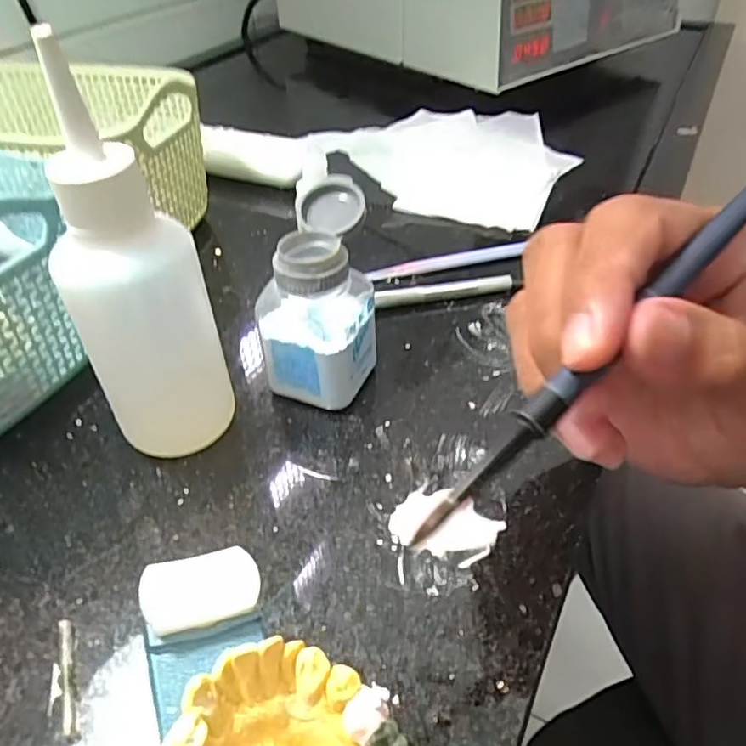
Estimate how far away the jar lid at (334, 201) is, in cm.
25.5
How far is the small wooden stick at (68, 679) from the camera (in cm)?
17.9
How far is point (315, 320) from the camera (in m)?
0.232
